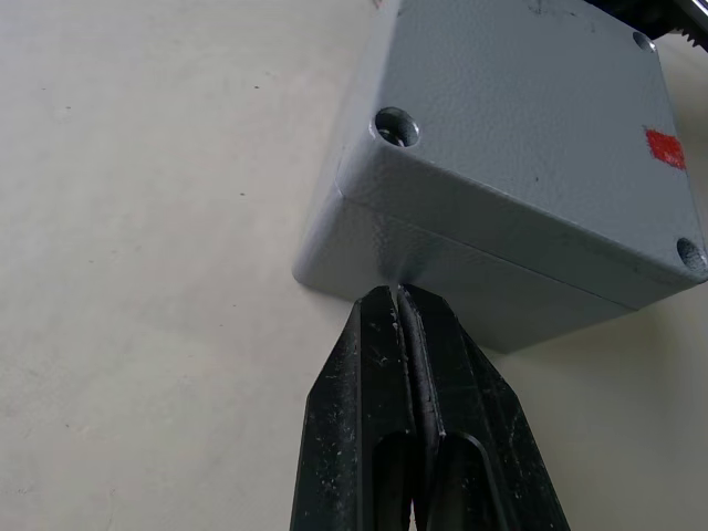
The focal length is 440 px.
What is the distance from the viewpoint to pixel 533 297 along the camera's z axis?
92 mm

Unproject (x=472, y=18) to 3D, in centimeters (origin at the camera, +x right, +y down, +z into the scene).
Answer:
(2.5, -5.2, 9.1)

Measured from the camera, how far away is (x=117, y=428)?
8.9cm

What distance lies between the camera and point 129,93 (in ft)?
0.403

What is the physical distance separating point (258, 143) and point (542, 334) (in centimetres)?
9.5

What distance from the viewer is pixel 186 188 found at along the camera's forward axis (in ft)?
0.380

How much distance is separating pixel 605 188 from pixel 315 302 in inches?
2.77

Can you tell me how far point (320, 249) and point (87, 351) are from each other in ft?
0.181

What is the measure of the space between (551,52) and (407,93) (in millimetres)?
46

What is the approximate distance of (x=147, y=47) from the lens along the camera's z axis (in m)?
0.132

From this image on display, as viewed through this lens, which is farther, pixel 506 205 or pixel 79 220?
pixel 79 220

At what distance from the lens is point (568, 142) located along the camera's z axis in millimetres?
82

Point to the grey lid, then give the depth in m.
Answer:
(520, 122), 0.080 m

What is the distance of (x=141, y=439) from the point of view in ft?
0.293

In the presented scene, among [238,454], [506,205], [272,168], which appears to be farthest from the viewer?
[272,168]

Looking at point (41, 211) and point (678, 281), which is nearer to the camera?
point (678, 281)

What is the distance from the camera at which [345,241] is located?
3.35 inches

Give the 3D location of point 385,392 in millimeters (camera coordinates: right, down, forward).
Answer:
(5, 19, 64)
